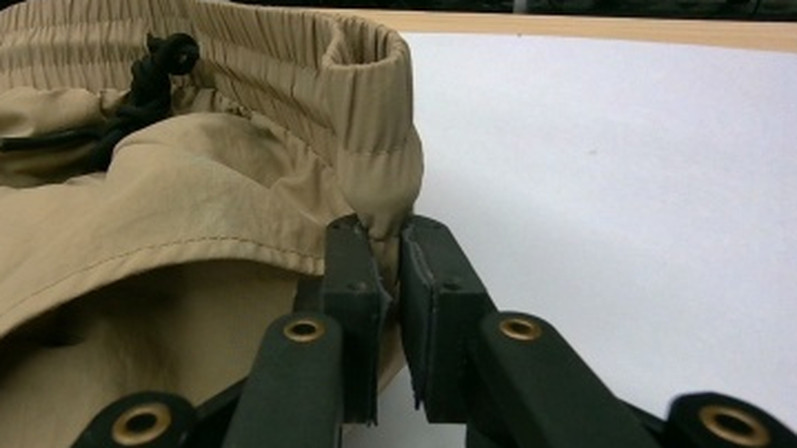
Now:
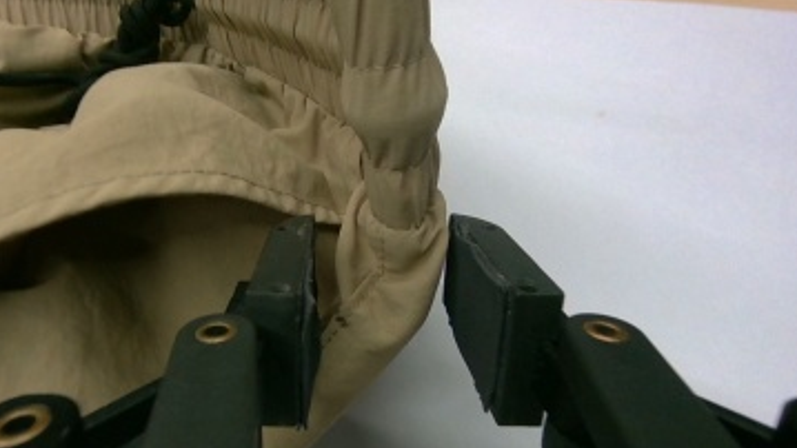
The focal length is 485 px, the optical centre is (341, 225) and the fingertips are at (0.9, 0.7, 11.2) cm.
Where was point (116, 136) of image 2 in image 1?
[141, 209]
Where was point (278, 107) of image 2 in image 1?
[284, 151]
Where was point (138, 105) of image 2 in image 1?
[160, 178]
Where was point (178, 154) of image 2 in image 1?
[195, 222]
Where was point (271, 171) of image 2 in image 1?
[277, 231]
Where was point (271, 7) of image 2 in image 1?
[270, 67]
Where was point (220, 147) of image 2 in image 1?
[232, 212]
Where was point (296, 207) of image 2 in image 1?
[299, 262]
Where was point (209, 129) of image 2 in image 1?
[222, 196]
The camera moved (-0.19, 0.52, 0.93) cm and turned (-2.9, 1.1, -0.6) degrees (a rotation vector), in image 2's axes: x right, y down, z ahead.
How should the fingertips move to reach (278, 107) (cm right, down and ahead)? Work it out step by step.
Same point in image 1: (284, 151)
Lens distortion: small
With the camera's turn undone = (284, 151) rotated by (2.9, -1.1, 0.6) degrees = (275, 125)
Parallax in y = 125 − 107 = 18 px
Pixels from centre = 125 − 225 = -100 px
Depth = (focal length × move down − pixels from centre × move ahead) ÷ parallax = (485 × 0.52 − (-100) × 0.93) ÷ 18 = (252.2 − (-93)) ÷ 18 = 345.2 ÷ 18 = 19.2 cm
Right of the camera = (x − centre x) × depth ÷ focal length = (278 − 341) × 19.2 ÷ 485 = -2.5 cm
Down from the camera = (y − centre y) × depth ÷ focal length = (107 − 225) × 19.2 ÷ 485 = -4.7 cm
Offset = (right, down, depth) − fingertips = (-2.5, -4.7, 19.2) − (0.9, 0.7, 11.2) = (-3.4, -5.4, 8.0) cm
Would the fingertips close on that exact spot? no
